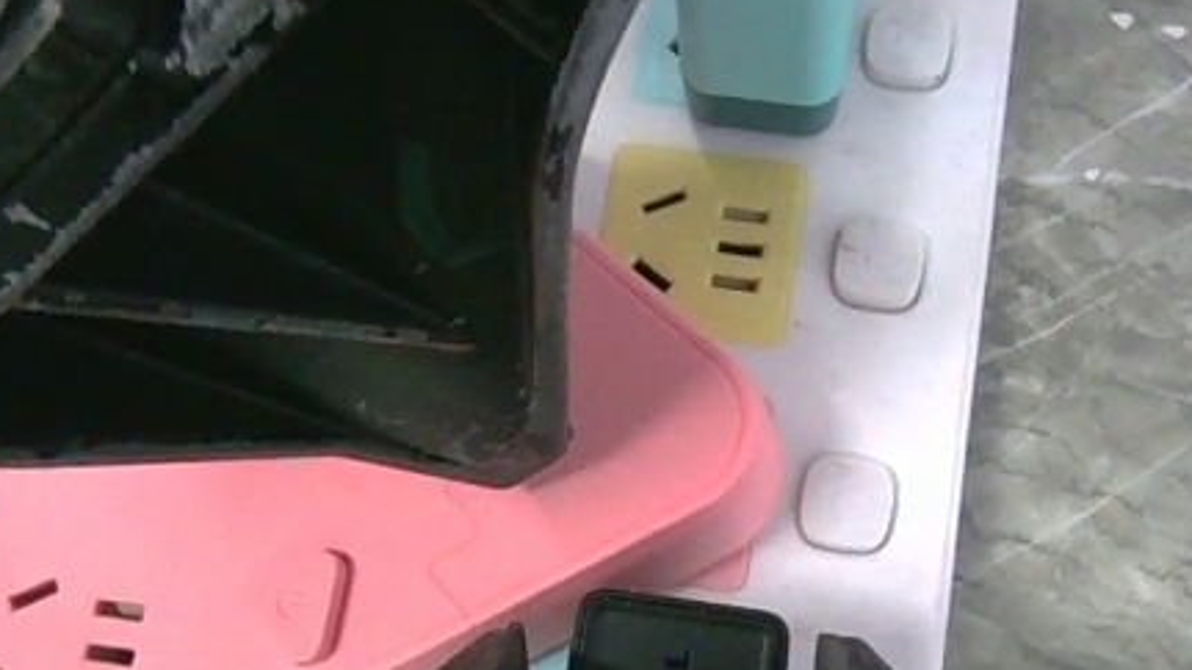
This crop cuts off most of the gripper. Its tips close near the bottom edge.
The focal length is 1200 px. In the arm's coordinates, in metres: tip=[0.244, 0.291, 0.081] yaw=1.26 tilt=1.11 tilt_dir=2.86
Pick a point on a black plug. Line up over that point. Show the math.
Black plug: pixel (676, 663)
Going straight down, the gripper lands at: (672, 663)
Gap right in the image ~ 0.001 m
Gap up in the image ~ -0.001 m
Image right, in the arm's axes = (cos(yaw), sin(yaw)) = (cos(1.26), sin(1.26)) = (0.306, 0.952)
Image up, in the arm's axes = (-sin(yaw), cos(yaw)) = (-0.952, 0.306)
Move = gap right * image right + gap up * image up = 0.001 * (0.306, 0.952) + (-0.001) * (-0.952, 0.306) = (0.001, 0.001) m
New position = tip + move = (0.244, 0.291) + (0.001, 0.001) = (0.245, 0.292) m
Length of the move = sqrt(0.001**2 + 0.001**2) = 0.001 m
Lined up before moving (within 0.02 m)? 0.001 < 0.02, so yes
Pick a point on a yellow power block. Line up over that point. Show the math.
Yellow power block: pixel (701, 225)
Going straight down, the gripper lands at: (672, 663)
Gap right in the image ~ 0.000 m
Gap up in the image ~ 0.080 m
Image right, in the arm's axes = (cos(yaw), sin(yaw)) = (cos(1.26), sin(1.26)) = (0.306, 0.952)
Image up, in the arm's axes = (-sin(yaw), cos(yaw)) = (-0.952, 0.306)
Move = gap right * image right + gap up * image up = 0.000 * (0.306, 0.952) + 0.080 * (-0.952, 0.306) = (-0.076, 0.024) m
New position = tip + move = (0.244, 0.291) + (-0.076, 0.024) = (0.168, 0.315) m
Length of the move = sqrt((-0.076)**2 + 0.024**2) = 0.080 m
Lined up before moving (within 0.02 m)? 0.080 >= 0.02, so no
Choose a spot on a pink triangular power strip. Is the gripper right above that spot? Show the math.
Pink triangular power strip: pixel (194, 613)
Going straight down, the gripper lands at: (672, 663)
Gap right in the image ~ -0.068 m
Gap up in the image ~ 0.009 m
Image right, in the arm's axes = (cos(yaw), sin(yaw)) = (cos(1.26), sin(1.26)) = (0.306, 0.952)
Image up, in the arm's axes = (-sin(yaw), cos(yaw)) = (-0.952, 0.306)
Move = gap right * image right + gap up * image up = -0.068 * (0.306, 0.952) + 0.009 * (-0.952, 0.306) = (-0.029, -0.062) m
New position = tip + move = (0.244, 0.291) + (-0.029, -0.062) = (0.215, 0.229) m
Length of the move = sqrt((-0.029)**2 + (-0.062)**2) = 0.068 m
Lined up (within 0.02 m)? 0.068 >= 0.02, so no
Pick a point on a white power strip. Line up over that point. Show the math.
White power strip: pixel (864, 377)
Going straight down, the gripper lands at: (672, 663)
Gap right in the image ~ 0.027 m
Gap up in the image ~ 0.053 m
Image right, in the arm's axes = (cos(yaw), sin(yaw)) = (cos(1.26), sin(1.26)) = (0.306, 0.952)
Image up, in the arm's axes = (-sin(yaw), cos(yaw)) = (-0.952, 0.306)
Move = gap right * image right + gap up * image up = 0.027 * (0.306, 0.952) + 0.053 * (-0.952, 0.306) = (-0.042, 0.042) m
New position = tip + move = (0.244, 0.291) + (-0.042, 0.042) = (0.202, 0.333) m
Length of the move = sqrt((-0.042)**2 + 0.042**2) = 0.059 m
Lined up before moving (within 0.02 m)? 0.059 >= 0.02, so no
